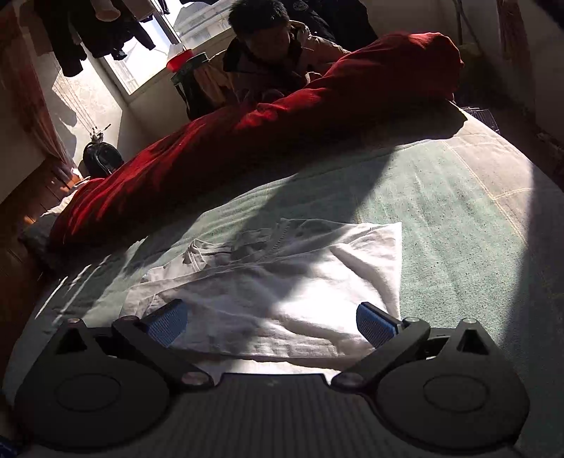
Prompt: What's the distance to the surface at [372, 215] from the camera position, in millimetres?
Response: Approximately 330 mm.

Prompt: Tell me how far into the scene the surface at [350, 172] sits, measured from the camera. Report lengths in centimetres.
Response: Approximately 42.3 cm.

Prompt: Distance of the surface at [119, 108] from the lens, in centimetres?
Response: Approximately 202.0 cm.

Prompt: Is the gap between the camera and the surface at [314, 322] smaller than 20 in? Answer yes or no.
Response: Yes.

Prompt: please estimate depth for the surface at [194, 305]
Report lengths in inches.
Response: Approximately 13.4 in.

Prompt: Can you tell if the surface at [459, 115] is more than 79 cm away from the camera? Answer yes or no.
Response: No.

